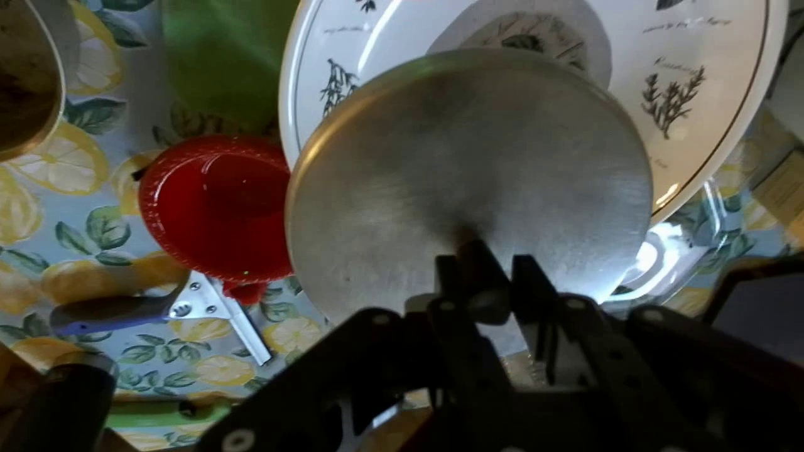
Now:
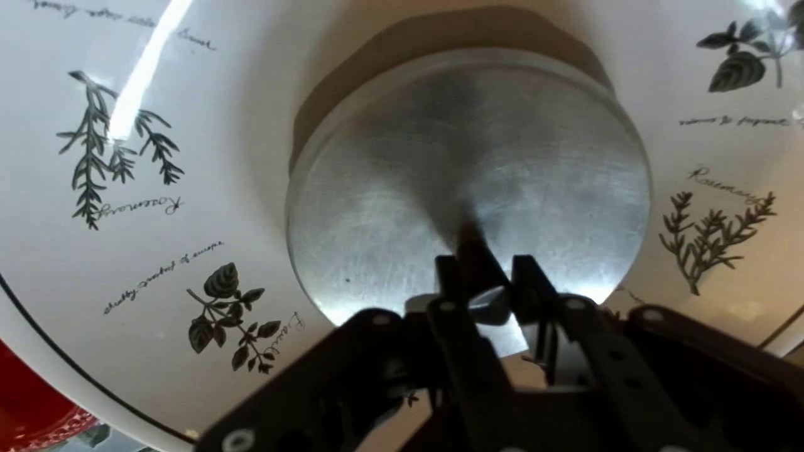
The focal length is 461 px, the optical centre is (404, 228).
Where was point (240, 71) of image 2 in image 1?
[390, 43]
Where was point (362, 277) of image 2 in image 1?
moved
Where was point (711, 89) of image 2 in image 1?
[657, 8]
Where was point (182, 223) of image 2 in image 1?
hidden
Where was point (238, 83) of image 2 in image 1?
[388, 50]
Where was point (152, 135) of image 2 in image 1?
[348, 85]
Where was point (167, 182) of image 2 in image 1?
hidden
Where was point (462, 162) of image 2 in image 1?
moved
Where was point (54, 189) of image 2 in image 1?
[314, 118]
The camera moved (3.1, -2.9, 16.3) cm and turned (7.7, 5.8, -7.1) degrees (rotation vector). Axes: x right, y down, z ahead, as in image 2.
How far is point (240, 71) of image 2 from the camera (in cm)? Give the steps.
In image 1: (390, 43)
Lens distortion: small
Corrected for the turn = (390, 43) rotated by (-7.7, -5.8, 7.1) degrees = (363, 108)
Disparity in x = 363 - 240 = 123 px
Pixels from centre = 363 - 404 = -41 px
Depth = (focal length × move right - pixels from centre × move ahead) / disparity = (461 × 3.1 - (-41) × 16.3) / 123 = (1429.1 - (-668.3)) / 123 = 2097.4 / 123 = 17.1 cm
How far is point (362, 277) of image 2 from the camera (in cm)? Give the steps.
In image 1: it moved, so can't triangulate
Depth by eye ≈ 17.6 cm
